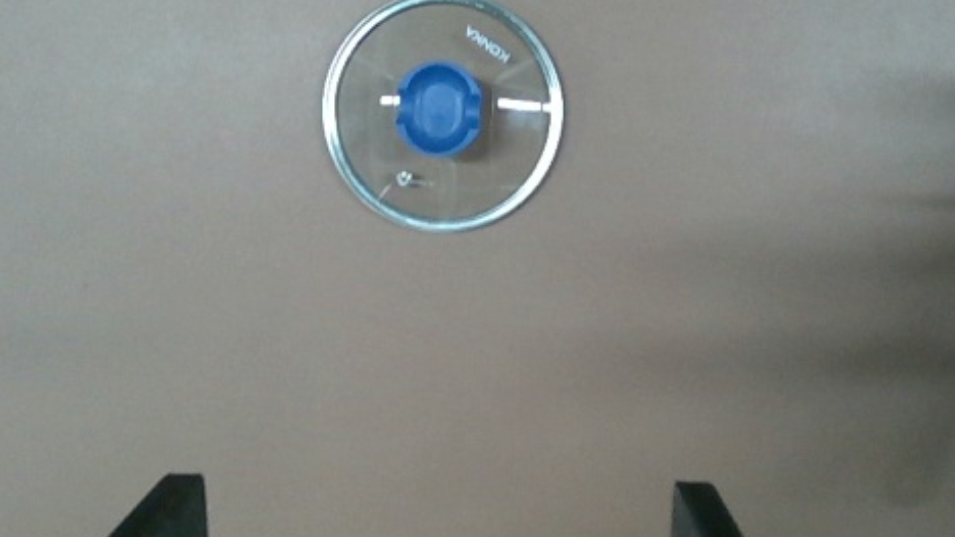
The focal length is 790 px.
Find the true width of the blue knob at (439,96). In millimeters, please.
Somewhere near 54 mm.
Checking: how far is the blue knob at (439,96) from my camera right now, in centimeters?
I'd say 52.0 cm.
